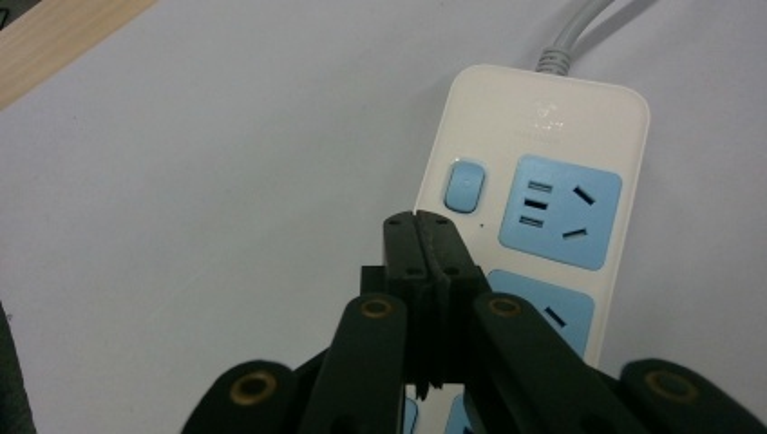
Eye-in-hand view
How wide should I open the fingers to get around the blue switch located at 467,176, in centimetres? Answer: 1.1 centimetres.
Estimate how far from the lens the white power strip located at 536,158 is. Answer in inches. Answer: 5.4 inches.
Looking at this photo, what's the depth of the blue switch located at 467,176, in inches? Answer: 5.5 inches.
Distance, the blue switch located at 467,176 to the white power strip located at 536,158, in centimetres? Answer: 2.5 centimetres.
